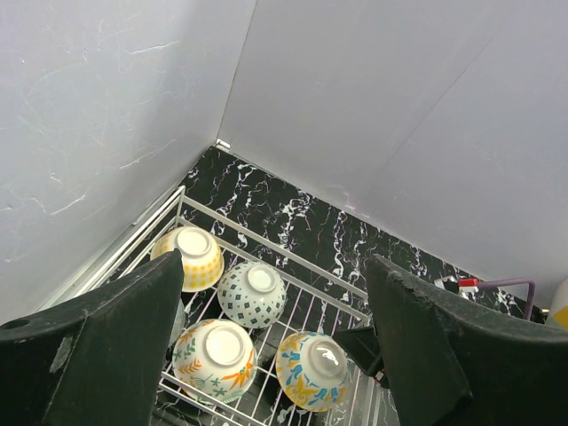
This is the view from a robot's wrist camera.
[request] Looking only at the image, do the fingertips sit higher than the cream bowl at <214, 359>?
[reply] Yes
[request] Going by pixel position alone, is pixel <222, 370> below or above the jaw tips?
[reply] Below
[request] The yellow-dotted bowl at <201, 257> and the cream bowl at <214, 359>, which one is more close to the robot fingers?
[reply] The cream bowl
